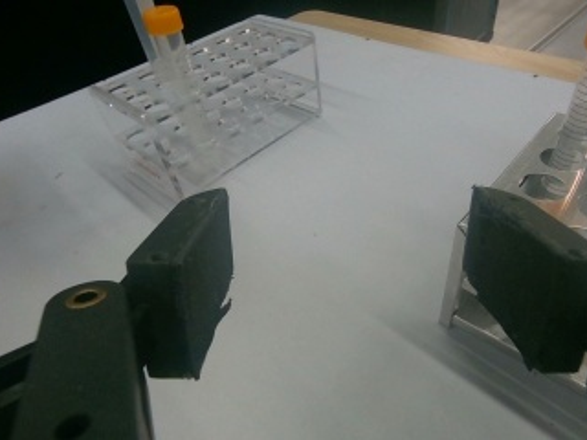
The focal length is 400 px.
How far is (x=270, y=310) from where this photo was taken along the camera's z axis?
0.223m

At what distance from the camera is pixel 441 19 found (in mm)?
1425

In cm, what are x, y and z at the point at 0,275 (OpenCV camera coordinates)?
(-19.1, 3.7, 27.3)

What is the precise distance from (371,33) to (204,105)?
35.7cm

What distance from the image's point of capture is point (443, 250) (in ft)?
0.772

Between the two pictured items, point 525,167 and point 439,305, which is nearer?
point 525,167

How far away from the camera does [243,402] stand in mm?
189

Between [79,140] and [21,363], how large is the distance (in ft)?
1.218

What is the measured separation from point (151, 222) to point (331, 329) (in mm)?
155

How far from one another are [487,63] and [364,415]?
41.5cm

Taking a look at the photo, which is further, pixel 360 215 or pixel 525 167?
pixel 360 215

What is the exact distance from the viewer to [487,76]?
0.377 metres

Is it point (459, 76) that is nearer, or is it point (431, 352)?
point (431, 352)

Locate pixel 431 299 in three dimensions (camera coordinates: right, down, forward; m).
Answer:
(0.076, 0.043, 0.212)

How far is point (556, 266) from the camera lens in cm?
6.7

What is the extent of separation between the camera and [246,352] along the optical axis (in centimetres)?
20.7

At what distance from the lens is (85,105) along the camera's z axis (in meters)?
0.442

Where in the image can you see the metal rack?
(485,318)
